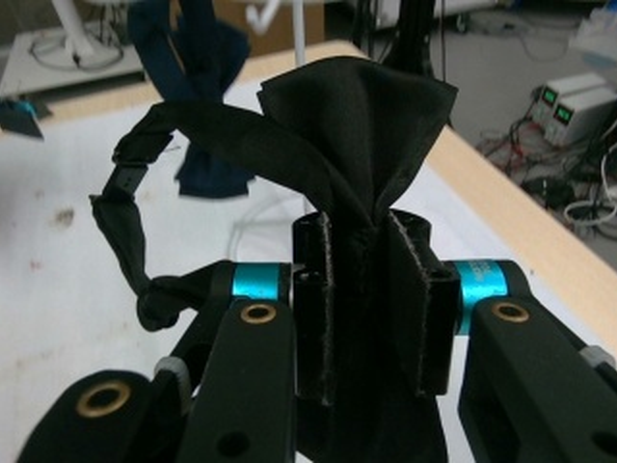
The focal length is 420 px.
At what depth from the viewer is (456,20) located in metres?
2.266

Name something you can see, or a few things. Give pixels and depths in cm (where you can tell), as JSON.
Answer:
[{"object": "strap", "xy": [122, 226]}, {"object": "bunched black fabric", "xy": [353, 124], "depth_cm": 8.7}]

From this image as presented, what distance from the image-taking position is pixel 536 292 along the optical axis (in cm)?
30.3

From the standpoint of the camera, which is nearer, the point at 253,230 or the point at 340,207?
the point at 340,207

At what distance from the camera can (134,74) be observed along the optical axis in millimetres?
1921

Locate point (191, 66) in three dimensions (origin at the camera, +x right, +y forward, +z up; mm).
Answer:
(-72, 260, 102)

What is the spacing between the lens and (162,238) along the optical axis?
14.22 inches

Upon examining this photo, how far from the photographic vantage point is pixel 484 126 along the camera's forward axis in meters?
1.589

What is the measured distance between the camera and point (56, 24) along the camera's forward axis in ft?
7.335

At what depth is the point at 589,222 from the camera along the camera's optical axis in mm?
1196

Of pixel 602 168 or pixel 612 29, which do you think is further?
pixel 612 29

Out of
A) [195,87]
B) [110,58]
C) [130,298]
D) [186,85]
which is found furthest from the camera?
[110,58]

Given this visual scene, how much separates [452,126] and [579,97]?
422 millimetres

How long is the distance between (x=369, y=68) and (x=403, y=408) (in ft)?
0.241

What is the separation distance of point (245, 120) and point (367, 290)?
1.75 inches

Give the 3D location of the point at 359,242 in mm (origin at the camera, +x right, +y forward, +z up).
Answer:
(11, 86, -2)

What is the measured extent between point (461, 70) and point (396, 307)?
206.9cm

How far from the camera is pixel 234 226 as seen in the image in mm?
366
